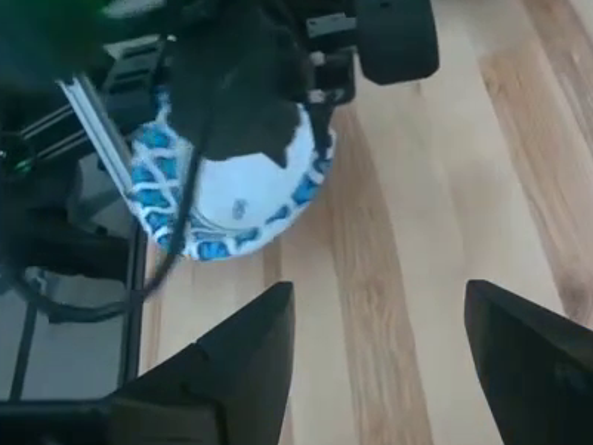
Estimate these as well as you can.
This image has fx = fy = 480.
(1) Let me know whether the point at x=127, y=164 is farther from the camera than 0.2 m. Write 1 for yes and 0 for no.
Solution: 1
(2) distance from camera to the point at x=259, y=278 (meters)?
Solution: Around 0.37 m
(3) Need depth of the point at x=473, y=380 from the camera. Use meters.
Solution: Around 0.27 m
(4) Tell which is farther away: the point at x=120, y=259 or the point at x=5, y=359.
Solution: The point at x=5, y=359
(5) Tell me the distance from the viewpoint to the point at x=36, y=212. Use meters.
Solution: Around 1.34 m
